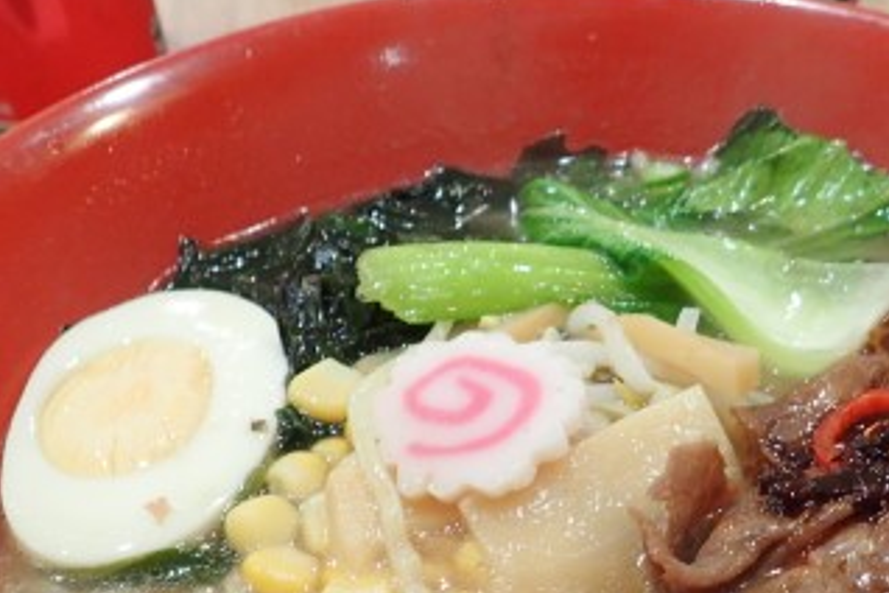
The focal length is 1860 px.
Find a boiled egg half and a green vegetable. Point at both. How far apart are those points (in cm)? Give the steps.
Boiled egg half: at (141, 429), depth ≈ 29.4 cm
Green vegetable: at (731, 278), depth ≈ 32.5 cm
Offset in the image plane ≈ 9.9 cm
Depth offset = 32.5 − 29.4 = 3.1 cm
Distance = √(offset in the image plane² + depth offset²) = √(9.9² + 3.1²) = 10.4 cm
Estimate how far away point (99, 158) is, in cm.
31.2
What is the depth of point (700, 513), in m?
0.283
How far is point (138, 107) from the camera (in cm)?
31.6
